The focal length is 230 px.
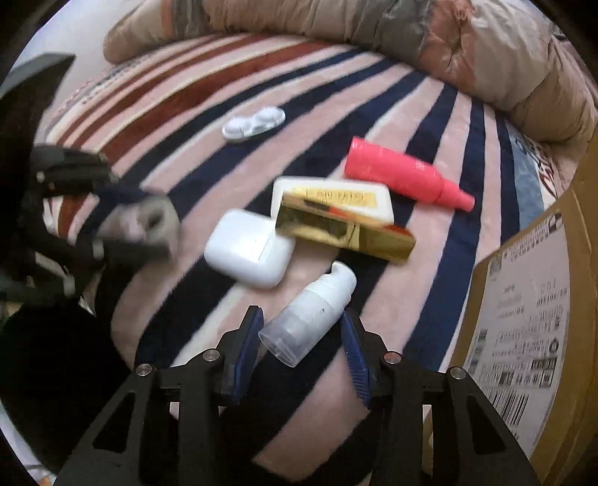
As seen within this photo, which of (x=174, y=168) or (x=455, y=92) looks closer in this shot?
(x=174, y=168)

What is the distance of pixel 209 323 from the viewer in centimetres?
12.0

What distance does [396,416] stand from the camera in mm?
48

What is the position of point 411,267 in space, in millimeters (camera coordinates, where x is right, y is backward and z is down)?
(73, -137, 8)

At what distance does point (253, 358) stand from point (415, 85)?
17.44 inches

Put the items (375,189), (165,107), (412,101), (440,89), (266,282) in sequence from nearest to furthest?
(266,282)
(375,189)
(165,107)
(412,101)
(440,89)

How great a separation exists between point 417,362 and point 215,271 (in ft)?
0.433

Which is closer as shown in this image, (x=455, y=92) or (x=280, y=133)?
(x=280, y=133)

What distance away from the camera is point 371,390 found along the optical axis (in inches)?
2.45

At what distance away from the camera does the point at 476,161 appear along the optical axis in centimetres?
19.5

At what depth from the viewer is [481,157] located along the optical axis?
201 mm

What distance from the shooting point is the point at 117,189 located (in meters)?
0.123

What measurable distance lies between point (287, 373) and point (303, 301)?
40 mm

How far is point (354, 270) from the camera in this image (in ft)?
0.443

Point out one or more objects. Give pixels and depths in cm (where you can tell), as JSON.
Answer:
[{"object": "white soap box", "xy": [332, 192], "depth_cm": 14.4}, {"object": "rolled quilt", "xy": [373, 26]}, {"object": "open cardboard box", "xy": [530, 318]}, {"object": "white earbud case", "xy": [248, 248], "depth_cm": 12.3}, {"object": "small white pump bottle", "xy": [310, 310], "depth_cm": 10.4}, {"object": "pink bottle", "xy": [404, 175], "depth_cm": 15.0}]

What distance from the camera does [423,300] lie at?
5.02 inches

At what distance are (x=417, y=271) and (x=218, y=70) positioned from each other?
39.1cm

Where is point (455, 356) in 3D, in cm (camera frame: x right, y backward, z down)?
(9.9, -11.0, 6.4)
